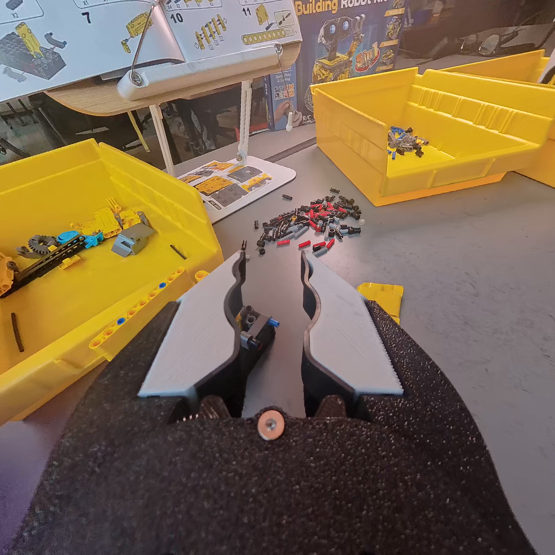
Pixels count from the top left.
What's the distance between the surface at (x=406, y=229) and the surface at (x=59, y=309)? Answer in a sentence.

The straight-line distance between the surface at (x=406, y=229) and the surface at (x=59, y=309) is 404 mm.

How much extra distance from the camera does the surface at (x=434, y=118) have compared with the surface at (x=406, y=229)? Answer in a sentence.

The front-to-back separation from the surface at (x=406, y=229) back to the surface at (x=434, y=118) is 129 mm.

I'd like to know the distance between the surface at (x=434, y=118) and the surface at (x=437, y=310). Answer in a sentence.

Taking depth into account, the surface at (x=434, y=118) and the surface at (x=437, y=310) are 400 mm apart.

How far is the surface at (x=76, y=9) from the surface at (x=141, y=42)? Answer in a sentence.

The Euclidean distance from the surface at (x=76, y=9) to the surface at (x=141, y=42) measures 47 mm.

